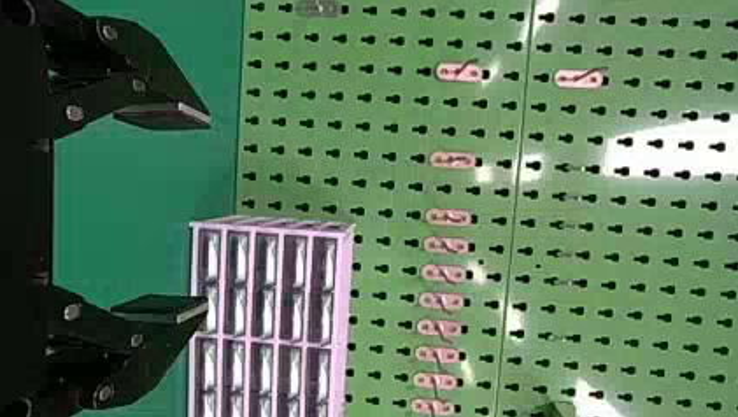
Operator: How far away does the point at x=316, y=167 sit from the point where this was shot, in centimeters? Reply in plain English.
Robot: It's about 67.1 centimetres away.
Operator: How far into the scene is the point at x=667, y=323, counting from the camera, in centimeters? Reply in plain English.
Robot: 64.8 centimetres from the camera.
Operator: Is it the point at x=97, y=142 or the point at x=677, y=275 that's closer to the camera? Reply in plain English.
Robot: It looks like the point at x=97, y=142 is nearer.
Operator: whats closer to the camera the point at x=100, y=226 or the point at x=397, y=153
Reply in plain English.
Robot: The point at x=100, y=226.
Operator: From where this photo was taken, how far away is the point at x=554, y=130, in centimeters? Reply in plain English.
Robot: It's about 64.1 centimetres away.
